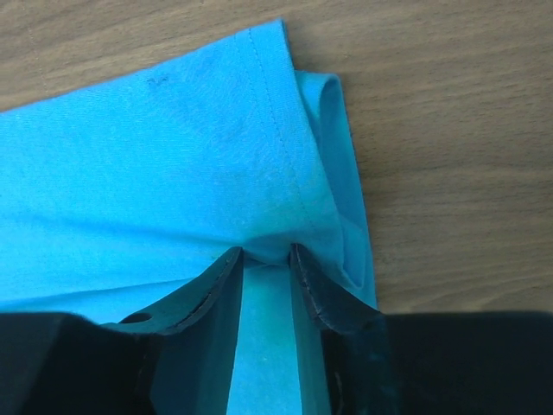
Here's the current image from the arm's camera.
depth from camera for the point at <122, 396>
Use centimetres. about 4.4 cm
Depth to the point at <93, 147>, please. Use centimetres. about 14.8 cm
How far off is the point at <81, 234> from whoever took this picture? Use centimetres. about 16.0 cm
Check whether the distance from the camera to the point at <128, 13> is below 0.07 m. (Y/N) N
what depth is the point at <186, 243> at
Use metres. about 0.153 m
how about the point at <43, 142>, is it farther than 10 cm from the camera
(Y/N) Y
